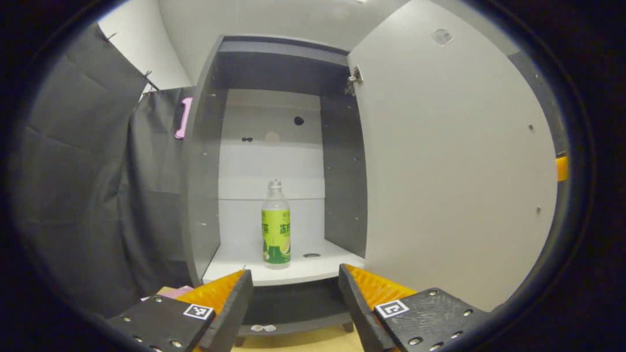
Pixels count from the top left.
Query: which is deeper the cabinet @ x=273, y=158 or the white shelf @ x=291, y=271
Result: cabinet
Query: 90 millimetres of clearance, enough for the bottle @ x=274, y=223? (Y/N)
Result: Y
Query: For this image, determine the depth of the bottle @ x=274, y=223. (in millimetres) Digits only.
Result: 368
